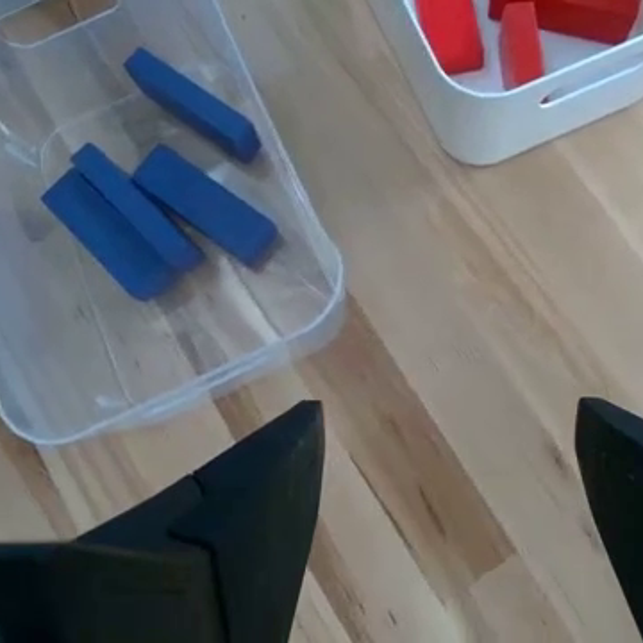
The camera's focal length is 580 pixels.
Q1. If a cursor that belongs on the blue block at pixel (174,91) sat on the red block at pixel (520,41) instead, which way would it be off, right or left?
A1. Right

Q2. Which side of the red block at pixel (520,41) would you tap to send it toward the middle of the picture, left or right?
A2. Right

